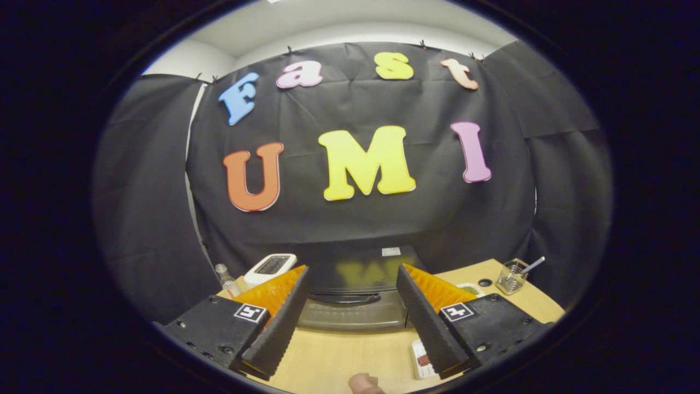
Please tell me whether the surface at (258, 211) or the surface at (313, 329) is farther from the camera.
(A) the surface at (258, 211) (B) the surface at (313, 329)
A
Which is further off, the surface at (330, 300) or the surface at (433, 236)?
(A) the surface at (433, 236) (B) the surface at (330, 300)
A
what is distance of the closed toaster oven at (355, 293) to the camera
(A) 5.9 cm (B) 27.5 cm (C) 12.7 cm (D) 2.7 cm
B
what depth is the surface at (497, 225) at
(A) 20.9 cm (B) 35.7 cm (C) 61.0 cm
C
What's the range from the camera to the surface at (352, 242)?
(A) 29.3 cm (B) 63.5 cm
B
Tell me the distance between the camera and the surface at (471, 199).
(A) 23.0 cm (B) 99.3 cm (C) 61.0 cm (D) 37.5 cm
C
